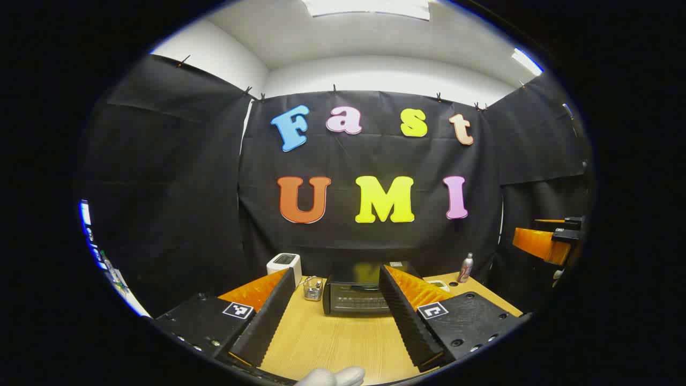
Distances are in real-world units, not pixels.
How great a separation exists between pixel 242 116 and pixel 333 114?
61.6 centimetres

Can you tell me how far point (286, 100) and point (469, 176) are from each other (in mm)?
1351

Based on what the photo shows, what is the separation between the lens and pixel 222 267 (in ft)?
2.34

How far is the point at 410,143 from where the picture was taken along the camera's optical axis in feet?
3.14

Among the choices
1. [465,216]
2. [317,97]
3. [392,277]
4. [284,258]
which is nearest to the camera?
[392,277]

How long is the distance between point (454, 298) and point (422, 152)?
1064mm

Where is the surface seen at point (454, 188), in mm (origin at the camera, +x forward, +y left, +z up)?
(882, -680, 64)

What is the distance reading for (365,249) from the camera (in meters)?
0.90

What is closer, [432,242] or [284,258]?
[284,258]

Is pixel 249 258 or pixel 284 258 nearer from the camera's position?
pixel 284 258

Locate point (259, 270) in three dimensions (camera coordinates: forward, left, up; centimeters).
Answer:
(90.2, 52.4, -52.2)

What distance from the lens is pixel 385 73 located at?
39.99 inches

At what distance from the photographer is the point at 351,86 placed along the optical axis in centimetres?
101.0

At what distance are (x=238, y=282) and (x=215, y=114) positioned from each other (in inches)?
45.50

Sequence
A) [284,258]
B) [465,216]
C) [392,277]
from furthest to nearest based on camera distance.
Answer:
1. [465,216]
2. [284,258]
3. [392,277]

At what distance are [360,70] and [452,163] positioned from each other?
1093mm

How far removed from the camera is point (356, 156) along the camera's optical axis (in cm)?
95.6

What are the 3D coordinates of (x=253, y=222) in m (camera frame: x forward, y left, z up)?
(0.920, 0.532, -0.167)

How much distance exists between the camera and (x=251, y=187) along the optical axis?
0.93 metres

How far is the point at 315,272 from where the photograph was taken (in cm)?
89.5

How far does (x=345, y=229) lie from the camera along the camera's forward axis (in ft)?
3.03

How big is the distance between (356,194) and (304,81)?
1.10m

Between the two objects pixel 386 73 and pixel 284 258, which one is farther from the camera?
pixel 386 73
